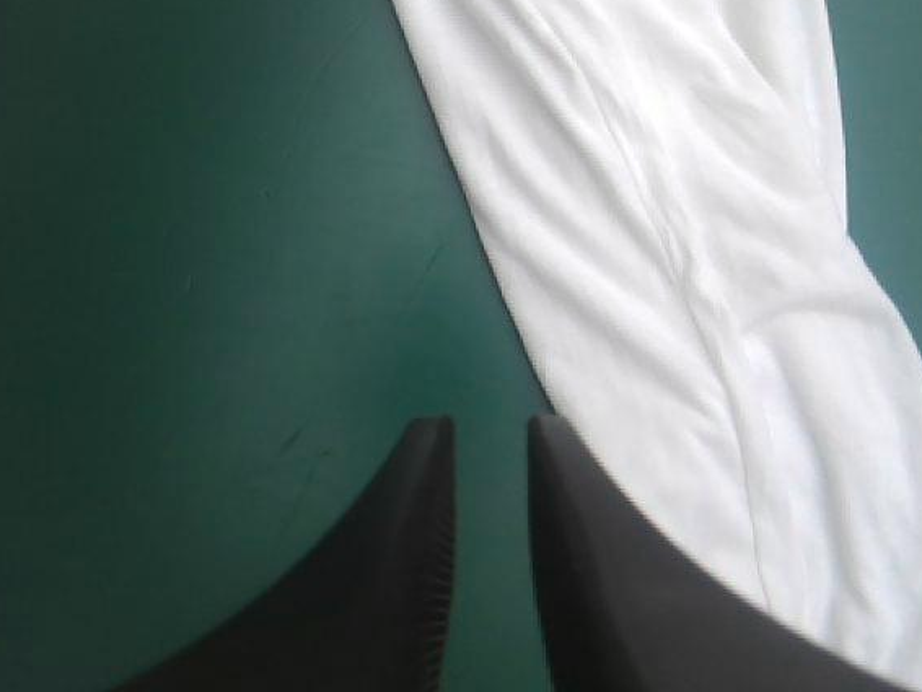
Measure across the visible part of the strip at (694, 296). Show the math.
Real size ≈ 13.2 cm
Edges: (526, 351), (855, 245)
Size in the image = √((855 − 526)² + (351 − 245)²) = 346 px
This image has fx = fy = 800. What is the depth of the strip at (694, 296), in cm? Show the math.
Distance = focal length × real size ÷ size in the image = 800 × 13.2 ÷ 346 = 30.5 cm
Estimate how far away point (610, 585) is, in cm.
7.5
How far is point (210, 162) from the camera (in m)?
0.296
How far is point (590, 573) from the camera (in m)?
0.077
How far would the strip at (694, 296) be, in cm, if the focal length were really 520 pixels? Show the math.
Distance = focal length × real size ÷ size in the image = 520 × 13.2 ÷ 346 = 19.8 cm
